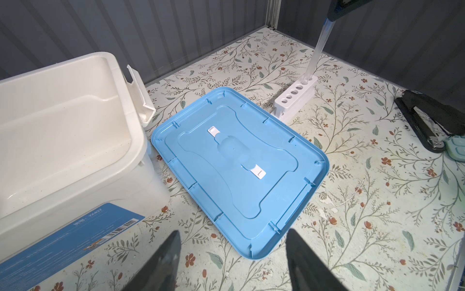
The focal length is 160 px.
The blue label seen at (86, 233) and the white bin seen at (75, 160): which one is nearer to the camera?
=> the blue label
